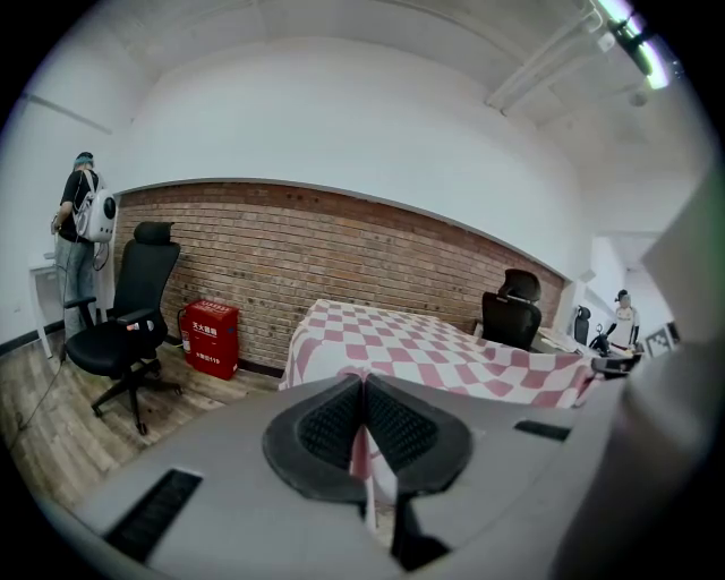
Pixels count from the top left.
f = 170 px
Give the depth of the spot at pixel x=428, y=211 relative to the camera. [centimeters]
The spot at pixel x=428, y=211 sits about 97.9 centimeters away.
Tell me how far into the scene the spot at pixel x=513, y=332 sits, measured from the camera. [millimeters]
It's 837 millimeters away.
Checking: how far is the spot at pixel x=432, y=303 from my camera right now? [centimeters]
Approximately 122.6 centimeters.
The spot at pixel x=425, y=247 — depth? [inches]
Somewhere near 45.0 inches.
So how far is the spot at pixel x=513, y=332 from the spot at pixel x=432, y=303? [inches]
About 23.3 inches.
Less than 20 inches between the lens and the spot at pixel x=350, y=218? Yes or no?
no
